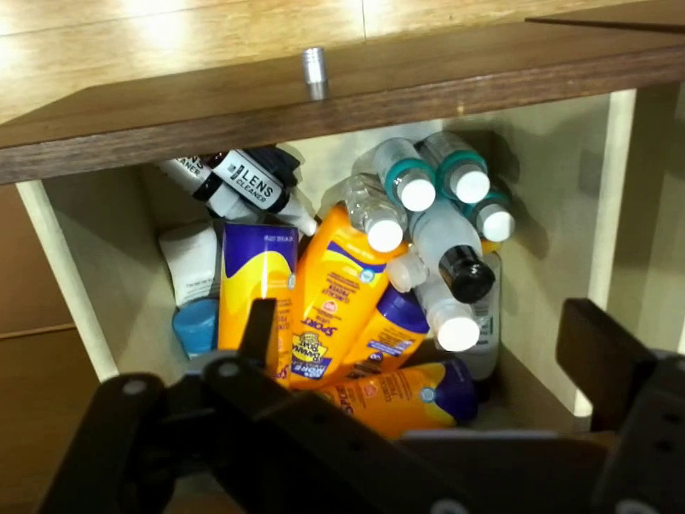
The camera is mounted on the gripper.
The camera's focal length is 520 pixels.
**please estimate depth for the spot at [191, 270]
Measure in centimeters. Return JSON.**
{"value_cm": 39.0}

**What is the depth value of the spot at [304, 383]? Measure in centimeters. Return JSON.**
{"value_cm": 37.2}

**How far into the scene is the spot at [630, 307], counting from the camera? Measure in centimeters. Return JSON.**
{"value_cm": 37.8}

**If you measured from the camera, would the spot at [168, 406] or the spot at [10, 233] be closer? Return JSON.**
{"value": "spot at [168, 406]"}

**What is the distance between the camera and the spot at [227, 63]? Measure in centimeters. Return JSON.**
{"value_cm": 112.5}

**From the camera, how far is the spot at [315, 382]? Measure in centimeters. Return JSON.**
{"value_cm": 37.5}

